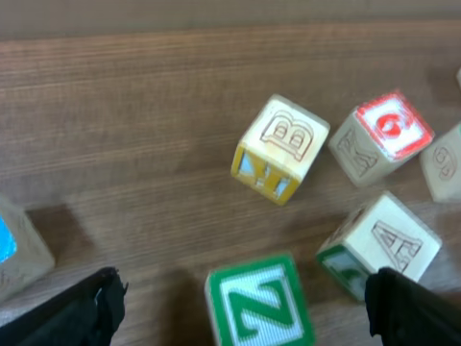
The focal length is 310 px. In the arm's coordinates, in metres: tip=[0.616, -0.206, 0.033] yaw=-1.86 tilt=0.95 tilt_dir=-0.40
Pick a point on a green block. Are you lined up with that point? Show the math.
Green block: at (336, 258)
Going straight down, the gripper lands at: (244, 287)
Error right in the image ≈ 0.039 m
Error up in the image ≈ 0.014 m
Image right, in the arm's axes = (cos(yaw), sin(yaw)) = (cos(-1.86), sin(-1.86)) = (-0.285, -0.958)
Image up, in the arm's axes = (-sin(yaw), cos(yaw)) = (0.958, -0.285)
Move = error right × image right + error up × image up = 0.039 × (-0.285, -0.958) + 0.014 × (0.958, -0.285) = (0.002, -0.041) m
Target = tip + move = (0.616, -0.206) + (0.002, -0.041) = (0.618, -0.247) m
Distance to move = √(0.002² + (-0.041)²) = 0.041 m
Lined up (within 0.02 m)? 0.041 ≥ 0.02, so no
